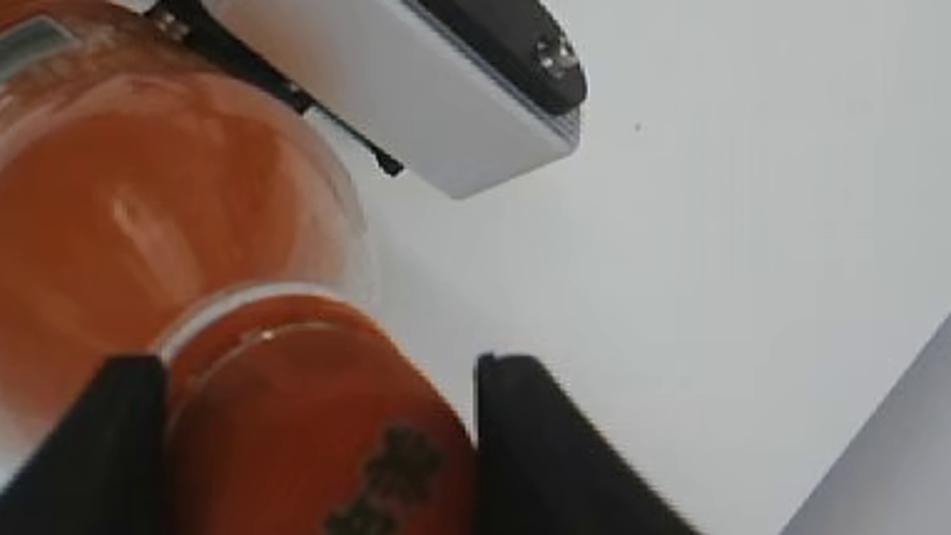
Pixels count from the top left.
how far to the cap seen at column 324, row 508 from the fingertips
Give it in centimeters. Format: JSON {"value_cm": 1.5}
